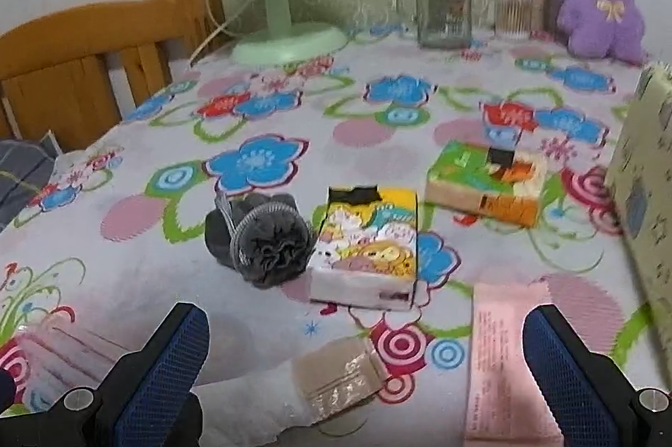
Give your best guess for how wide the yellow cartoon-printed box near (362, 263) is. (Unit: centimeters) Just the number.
5
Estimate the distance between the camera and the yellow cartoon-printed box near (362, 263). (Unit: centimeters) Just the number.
20
